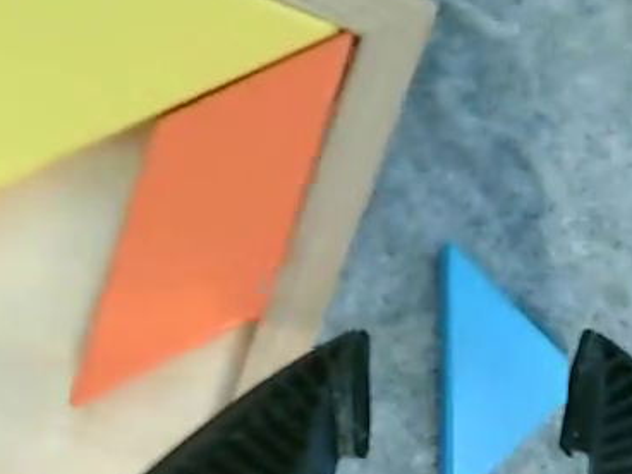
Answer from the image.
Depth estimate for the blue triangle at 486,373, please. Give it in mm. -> 137mm
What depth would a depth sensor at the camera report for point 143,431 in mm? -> 139mm
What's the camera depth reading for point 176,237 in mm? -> 127mm
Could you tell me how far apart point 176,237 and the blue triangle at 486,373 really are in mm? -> 59mm
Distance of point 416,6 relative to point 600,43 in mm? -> 35mm
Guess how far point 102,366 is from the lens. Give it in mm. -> 130mm
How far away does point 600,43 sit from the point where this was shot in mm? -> 132mm
